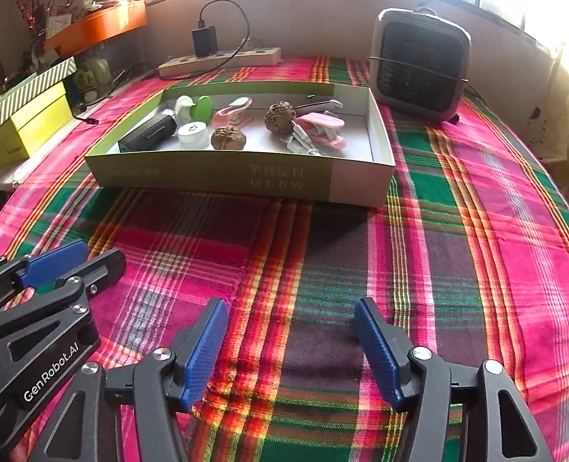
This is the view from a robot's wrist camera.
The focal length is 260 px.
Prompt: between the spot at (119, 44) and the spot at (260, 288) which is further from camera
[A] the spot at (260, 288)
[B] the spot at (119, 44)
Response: B

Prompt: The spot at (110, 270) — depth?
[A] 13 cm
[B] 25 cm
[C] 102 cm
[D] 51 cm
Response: A

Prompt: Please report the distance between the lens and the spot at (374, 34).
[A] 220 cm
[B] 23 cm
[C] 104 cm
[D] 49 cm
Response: B

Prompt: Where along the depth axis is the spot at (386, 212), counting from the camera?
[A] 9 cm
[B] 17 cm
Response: B

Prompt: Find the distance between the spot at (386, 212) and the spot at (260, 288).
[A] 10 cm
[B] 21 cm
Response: A

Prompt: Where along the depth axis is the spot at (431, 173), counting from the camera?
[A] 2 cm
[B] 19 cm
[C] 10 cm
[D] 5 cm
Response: B

